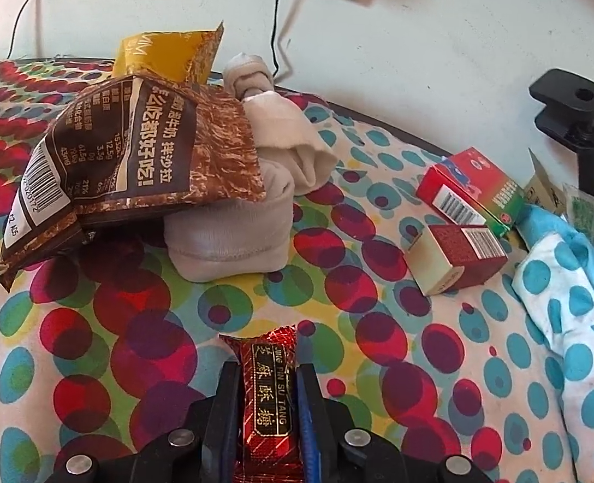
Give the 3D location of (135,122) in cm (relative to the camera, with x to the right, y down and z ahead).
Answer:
(-5.9, -4.7, 11.2)

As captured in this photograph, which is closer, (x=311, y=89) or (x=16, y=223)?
(x=16, y=223)

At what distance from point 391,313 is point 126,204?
13.3cm

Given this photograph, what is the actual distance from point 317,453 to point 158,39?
9.72 inches

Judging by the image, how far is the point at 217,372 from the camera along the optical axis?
0.403 ft

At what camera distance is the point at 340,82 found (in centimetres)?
32.8

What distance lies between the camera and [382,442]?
2.74 inches

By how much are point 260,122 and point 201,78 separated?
82 millimetres

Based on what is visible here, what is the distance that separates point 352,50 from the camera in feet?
0.99

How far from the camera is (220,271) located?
144 mm

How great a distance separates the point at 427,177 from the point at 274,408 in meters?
0.20

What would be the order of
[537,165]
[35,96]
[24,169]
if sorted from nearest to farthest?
[24,169] → [35,96] → [537,165]

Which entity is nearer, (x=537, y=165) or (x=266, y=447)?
(x=266, y=447)

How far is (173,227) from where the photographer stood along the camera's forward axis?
0.14m

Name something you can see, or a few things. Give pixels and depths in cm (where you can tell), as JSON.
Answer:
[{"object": "brown snack bag", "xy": [137, 147], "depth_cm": 11.0}, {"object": "yellow packet", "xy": [170, 53], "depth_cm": 19.3}, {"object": "small red candy packet", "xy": [268, 400], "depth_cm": 9.6}, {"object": "blue dotted cloth", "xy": [584, 289]}, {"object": "black clamp", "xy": [574, 114]}, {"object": "small red box", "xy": [458, 256], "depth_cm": 16.6}]

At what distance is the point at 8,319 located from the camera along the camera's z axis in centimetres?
10.8

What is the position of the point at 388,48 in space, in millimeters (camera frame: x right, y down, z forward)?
(95, -196, 290)

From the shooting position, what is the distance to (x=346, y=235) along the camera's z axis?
19.5 centimetres
